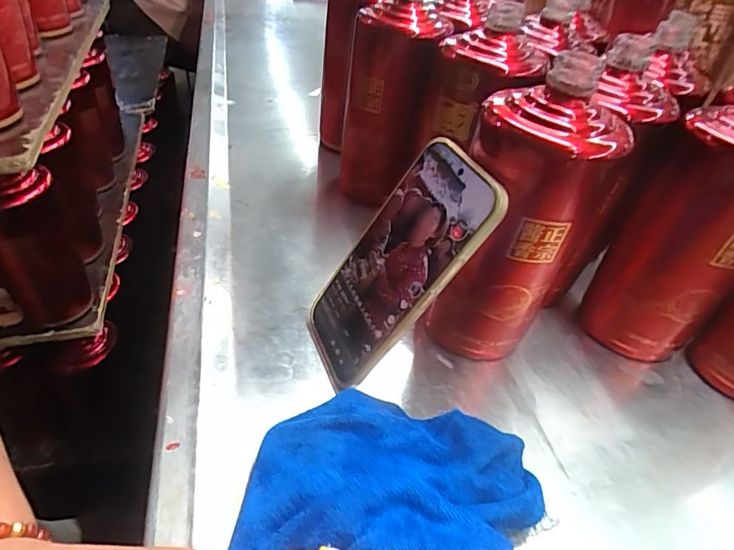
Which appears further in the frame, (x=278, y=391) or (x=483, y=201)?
(x=278, y=391)

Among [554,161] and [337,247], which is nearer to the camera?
[554,161]

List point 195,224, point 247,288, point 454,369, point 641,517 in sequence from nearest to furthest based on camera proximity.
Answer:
point 641,517 < point 454,369 < point 247,288 < point 195,224

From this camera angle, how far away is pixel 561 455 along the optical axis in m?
0.305

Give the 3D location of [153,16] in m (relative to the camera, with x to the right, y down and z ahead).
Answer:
(-0.549, -0.664, 1.196)

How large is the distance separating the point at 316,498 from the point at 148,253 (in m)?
0.965

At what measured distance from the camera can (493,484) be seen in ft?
0.848

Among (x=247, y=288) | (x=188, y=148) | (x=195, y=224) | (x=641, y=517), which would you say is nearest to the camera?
(x=641, y=517)

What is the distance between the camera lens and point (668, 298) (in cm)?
33.4

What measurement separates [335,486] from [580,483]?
155 millimetres

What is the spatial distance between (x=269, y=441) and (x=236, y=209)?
264 mm

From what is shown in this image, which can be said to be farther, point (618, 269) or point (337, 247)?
point (337, 247)

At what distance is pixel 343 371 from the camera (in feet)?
1.045

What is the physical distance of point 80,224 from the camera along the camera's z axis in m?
0.557

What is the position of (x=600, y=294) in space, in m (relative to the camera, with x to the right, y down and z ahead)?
(0.178, 0.015, 0.378)

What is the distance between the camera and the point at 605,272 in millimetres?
374

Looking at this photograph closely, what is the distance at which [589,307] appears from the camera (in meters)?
0.389

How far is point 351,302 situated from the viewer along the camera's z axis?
1.072 ft

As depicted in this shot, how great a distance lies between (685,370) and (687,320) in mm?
55

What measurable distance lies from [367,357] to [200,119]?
0.421 meters

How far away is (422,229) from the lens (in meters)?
0.289

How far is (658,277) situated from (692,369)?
0.279 feet

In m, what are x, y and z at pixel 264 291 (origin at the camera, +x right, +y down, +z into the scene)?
(-0.083, 0.013, 0.383)
